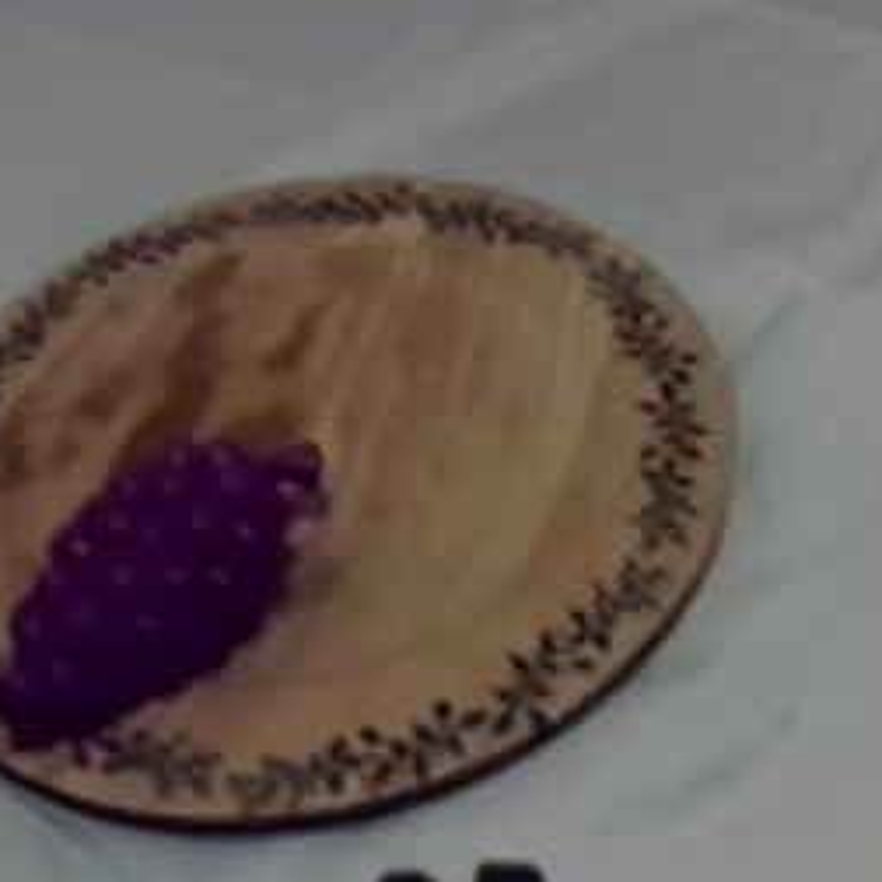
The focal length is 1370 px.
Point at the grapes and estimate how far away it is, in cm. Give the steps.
Position in the image: (145, 579)
Opposite edges: (79, 511), (225, 657)
Size in the image = sqrt((225 - 79)^2 + (657 - 511)^2) = 206 px
Physical size ≈ 6.3 cm
Depth = focal length * physical size / size in the image = 1370 * 6.3 / 206 = 41.9 cm
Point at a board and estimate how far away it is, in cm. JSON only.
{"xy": [418, 362], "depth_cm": 49.6}
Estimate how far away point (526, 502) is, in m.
0.45
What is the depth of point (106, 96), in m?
0.64
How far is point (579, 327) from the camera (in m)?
0.49
